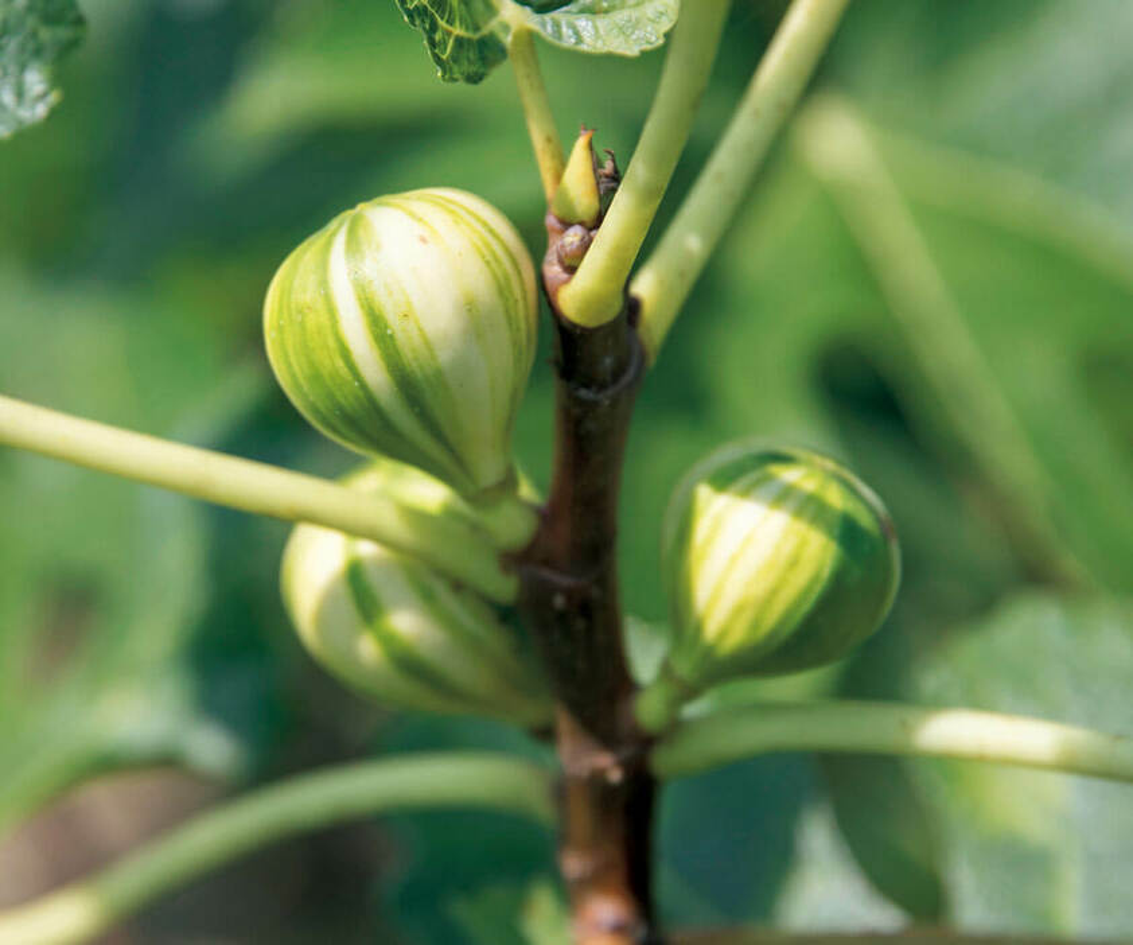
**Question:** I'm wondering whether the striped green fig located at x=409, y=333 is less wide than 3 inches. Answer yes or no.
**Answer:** Yes.

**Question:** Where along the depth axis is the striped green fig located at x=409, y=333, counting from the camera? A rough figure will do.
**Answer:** About 10 inches.

